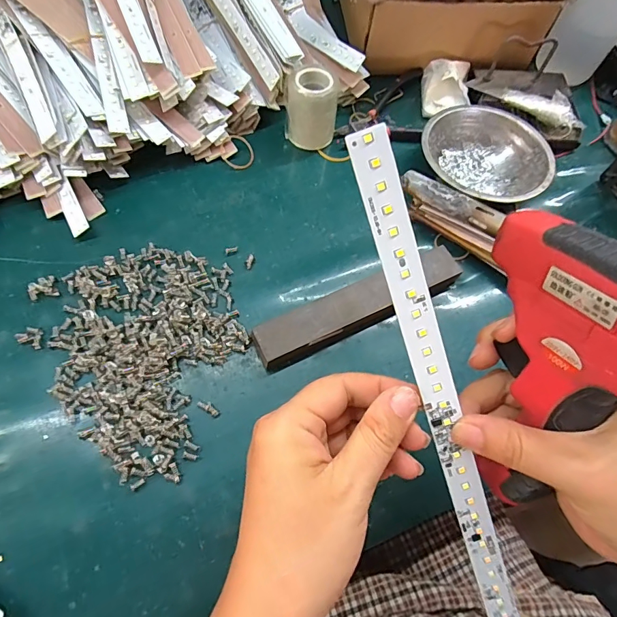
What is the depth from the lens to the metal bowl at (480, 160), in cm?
41.7
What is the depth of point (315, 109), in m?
0.390
